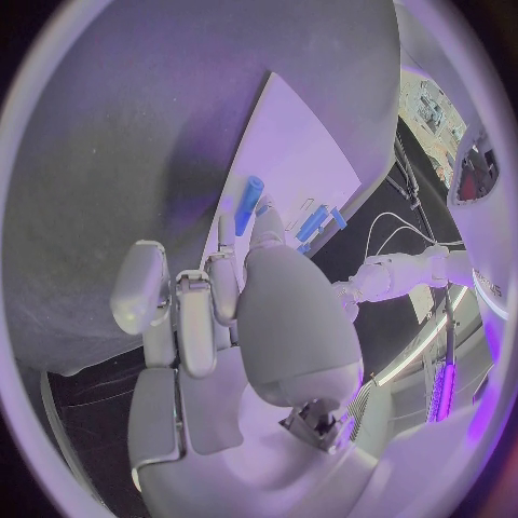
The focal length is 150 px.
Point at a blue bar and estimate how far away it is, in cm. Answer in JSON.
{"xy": [254, 186], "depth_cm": 10.5}
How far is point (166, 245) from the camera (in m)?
0.118
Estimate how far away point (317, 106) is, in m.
0.086
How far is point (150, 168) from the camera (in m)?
0.065
